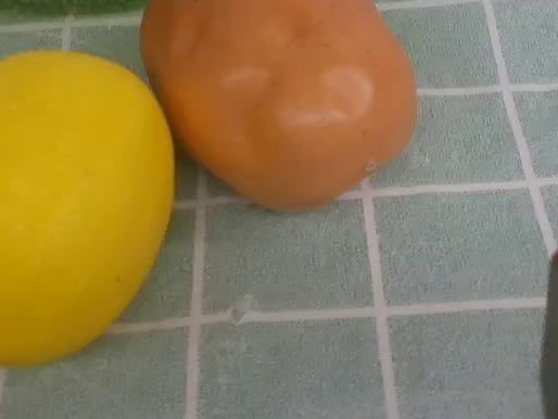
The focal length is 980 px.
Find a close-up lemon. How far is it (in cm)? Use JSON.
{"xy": [24, 197], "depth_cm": 21.3}
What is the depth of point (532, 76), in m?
0.314
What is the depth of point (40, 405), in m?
0.240
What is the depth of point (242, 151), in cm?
24.8
